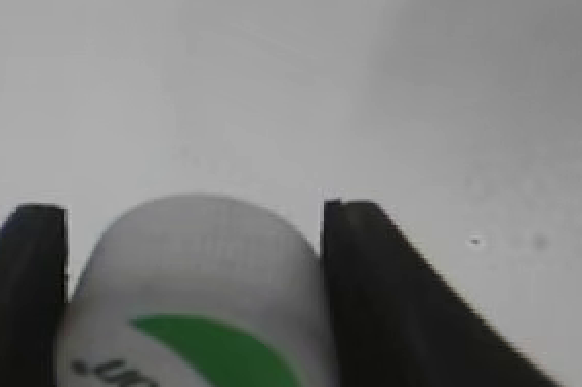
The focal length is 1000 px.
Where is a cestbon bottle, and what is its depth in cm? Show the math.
Location: (195, 342)
Endpoints: (56, 340), (333, 340)
Apparent size = 333 − 56 = 277 px
Physical size ≈ 2.7 cm
Distance from the camera = focal length × physical size / apparent size = 1000 × 2.7 / 277 = 9.7 cm
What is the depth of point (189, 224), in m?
0.10
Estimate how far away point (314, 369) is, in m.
0.10
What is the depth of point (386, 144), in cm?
14.7
